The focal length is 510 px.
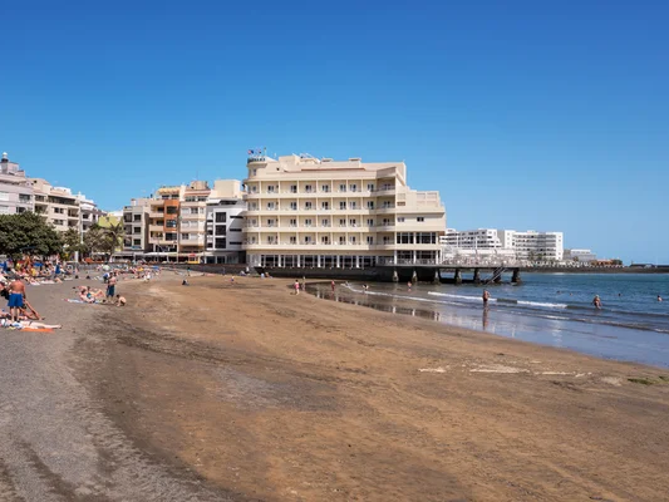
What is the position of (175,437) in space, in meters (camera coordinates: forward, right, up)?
(7.67, -2.41, -2.82)

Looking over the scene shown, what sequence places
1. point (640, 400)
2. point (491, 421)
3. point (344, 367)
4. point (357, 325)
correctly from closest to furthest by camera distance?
point (491, 421), point (640, 400), point (344, 367), point (357, 325)

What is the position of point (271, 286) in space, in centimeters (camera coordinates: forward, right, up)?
(5811, -717, -410)

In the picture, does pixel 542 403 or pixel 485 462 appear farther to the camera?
pixel 542 403

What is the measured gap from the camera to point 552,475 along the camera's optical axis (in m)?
7.49

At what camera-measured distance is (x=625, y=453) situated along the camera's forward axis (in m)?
8.71

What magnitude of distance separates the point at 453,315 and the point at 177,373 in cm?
2569

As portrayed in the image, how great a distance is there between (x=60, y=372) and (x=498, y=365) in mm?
12445

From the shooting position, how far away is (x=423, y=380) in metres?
13.5

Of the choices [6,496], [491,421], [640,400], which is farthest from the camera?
[640,400]

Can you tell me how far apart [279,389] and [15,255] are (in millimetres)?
68509

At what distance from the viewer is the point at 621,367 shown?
17.5m

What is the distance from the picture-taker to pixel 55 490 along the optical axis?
5658mm

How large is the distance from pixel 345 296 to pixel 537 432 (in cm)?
3990

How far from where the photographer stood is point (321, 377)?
1317 cm

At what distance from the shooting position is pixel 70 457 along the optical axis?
258 inches

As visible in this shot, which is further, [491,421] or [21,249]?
[21,249]

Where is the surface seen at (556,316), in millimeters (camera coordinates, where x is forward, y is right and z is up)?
(36197, 15541, -4627)

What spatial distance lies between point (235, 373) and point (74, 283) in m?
40.1

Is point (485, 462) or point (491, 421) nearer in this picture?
point (485, 462)

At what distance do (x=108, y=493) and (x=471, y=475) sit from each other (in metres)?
4.77

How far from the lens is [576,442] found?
29.9ft

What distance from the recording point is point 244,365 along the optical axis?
13.8 meters
